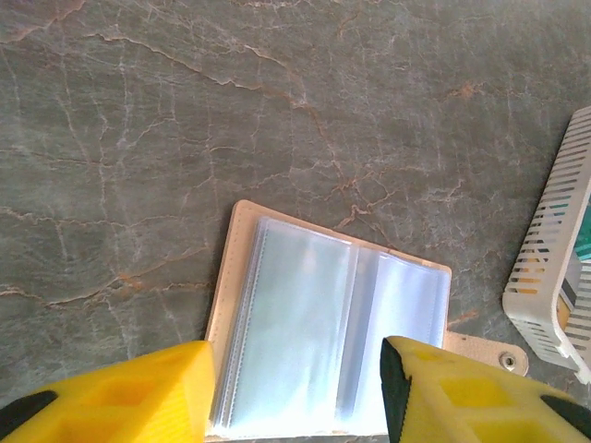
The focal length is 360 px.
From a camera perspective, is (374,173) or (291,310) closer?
(291,310)

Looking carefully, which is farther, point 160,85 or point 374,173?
point 374,173

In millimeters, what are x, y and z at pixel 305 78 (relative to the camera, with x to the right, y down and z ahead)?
(8, -78, 198)

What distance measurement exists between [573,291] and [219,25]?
365 millimetres

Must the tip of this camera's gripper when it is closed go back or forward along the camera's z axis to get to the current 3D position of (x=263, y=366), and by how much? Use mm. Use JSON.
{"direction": "forward", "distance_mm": 72}

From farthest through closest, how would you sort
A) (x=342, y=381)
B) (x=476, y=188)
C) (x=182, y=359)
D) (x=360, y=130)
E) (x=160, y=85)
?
1. (x=476, y=188)
2. (x=360, y=130)
3. (x=342, y=381)
4. (x=160, y=85)
5. (x=182, y=359)

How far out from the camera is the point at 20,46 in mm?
131

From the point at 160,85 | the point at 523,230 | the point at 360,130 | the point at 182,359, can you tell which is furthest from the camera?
the point at 523,230

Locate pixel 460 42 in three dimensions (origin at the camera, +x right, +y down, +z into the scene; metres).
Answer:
(0.131, -0.139, 0.278)

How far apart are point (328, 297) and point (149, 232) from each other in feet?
0.306

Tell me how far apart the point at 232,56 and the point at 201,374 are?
148 millimetres

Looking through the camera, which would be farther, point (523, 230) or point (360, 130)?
point (523, 230)

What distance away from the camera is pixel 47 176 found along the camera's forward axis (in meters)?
0.132

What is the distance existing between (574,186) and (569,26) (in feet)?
0.697

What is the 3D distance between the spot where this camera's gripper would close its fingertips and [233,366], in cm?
7.8

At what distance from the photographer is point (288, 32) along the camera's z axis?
0.636ft

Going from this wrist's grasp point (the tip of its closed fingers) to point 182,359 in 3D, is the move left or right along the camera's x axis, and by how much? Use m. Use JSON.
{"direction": "left", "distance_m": 0.025}

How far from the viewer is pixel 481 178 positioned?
280mm

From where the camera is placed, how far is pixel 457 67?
274 mm

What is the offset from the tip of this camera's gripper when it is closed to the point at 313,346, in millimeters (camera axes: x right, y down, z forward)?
(10, 27, 87)

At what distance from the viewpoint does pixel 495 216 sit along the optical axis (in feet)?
0.939

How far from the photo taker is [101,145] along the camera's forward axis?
0.143m

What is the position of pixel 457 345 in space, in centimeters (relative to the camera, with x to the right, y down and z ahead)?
(11.4, 8.5, 24.7)

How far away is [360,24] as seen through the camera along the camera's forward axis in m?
0.223

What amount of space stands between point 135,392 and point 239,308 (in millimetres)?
93

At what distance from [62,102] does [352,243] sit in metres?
0.148

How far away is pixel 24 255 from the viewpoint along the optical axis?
12.7 cm
